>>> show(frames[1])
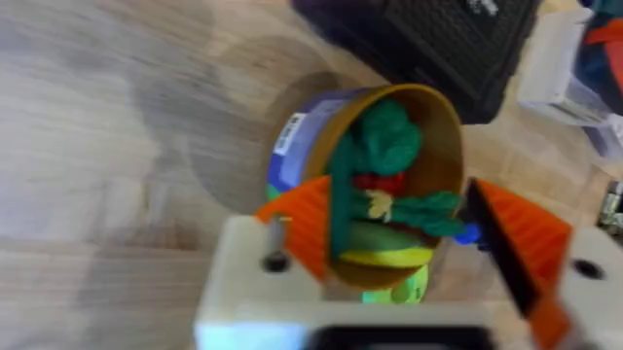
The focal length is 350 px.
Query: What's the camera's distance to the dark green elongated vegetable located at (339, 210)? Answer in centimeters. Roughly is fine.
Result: 24 centimetres
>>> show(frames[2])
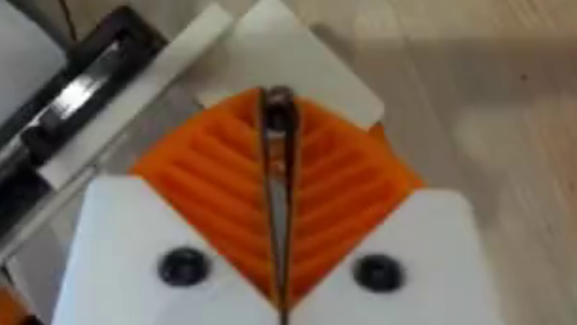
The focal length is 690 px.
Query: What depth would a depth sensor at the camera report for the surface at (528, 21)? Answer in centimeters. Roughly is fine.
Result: 36 centimetres
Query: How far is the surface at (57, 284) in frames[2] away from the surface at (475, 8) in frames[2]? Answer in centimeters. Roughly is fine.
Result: 29 centimetres
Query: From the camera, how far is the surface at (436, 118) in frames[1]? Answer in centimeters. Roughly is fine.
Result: 26 centimetres
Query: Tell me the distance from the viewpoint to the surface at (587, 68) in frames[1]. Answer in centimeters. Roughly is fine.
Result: 42 centimetres
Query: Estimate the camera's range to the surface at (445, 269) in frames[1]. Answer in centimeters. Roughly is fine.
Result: 47 centimetres
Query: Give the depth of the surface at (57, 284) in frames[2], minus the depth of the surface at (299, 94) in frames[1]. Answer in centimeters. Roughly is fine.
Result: 13 centimetres
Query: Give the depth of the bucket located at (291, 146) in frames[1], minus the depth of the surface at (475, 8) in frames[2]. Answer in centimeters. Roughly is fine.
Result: -13 centimetres
